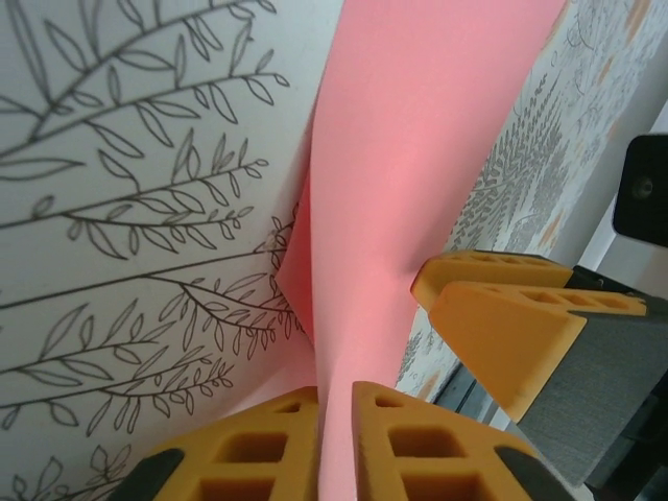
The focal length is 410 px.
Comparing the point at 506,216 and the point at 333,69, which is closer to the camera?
the point at 333,69

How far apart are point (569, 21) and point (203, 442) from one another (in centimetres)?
19.4

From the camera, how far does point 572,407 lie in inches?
4.54

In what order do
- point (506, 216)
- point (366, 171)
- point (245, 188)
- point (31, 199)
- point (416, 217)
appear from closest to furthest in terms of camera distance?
1. point (31, 199)
2. point (245, 188)
3. point (366, 171)
4. point (416, 217)
5. point (506, 216)

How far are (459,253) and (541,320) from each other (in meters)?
0.062

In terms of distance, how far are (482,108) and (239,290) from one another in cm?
9.9

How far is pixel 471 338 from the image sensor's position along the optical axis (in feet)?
0.407

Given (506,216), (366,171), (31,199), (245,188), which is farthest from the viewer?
(506,216)

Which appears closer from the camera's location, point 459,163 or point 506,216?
point 459,163

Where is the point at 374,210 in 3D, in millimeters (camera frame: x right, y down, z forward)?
(11, -10, 102)

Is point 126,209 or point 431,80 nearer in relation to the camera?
point 126,209

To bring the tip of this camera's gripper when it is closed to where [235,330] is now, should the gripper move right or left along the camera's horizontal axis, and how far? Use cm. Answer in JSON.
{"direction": "left", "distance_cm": 2.0}

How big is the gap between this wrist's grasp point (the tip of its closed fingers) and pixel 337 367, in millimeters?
24

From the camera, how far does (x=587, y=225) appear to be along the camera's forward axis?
1.933ft

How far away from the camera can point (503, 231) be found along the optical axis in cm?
24.2

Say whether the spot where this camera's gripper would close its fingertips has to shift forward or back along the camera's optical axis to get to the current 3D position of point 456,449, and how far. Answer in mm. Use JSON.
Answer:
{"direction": "back", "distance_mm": 26}

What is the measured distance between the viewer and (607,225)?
0.575 m

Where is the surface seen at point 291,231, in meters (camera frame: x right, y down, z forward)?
(-0.007, -0.004, 0.081)

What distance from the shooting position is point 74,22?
39 millimetres

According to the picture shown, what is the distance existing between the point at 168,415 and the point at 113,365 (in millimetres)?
21

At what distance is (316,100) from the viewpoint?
7.0 centimetres

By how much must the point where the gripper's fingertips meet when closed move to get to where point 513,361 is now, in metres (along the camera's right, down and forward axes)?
(0.050, -0.003, 0.022)

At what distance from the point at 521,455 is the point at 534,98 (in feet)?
0.515

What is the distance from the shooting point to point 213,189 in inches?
2.40

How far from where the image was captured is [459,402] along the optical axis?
1.065 ft

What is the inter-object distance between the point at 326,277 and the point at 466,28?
68 mm

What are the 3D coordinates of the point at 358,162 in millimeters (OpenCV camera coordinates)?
(6, -19, 87)
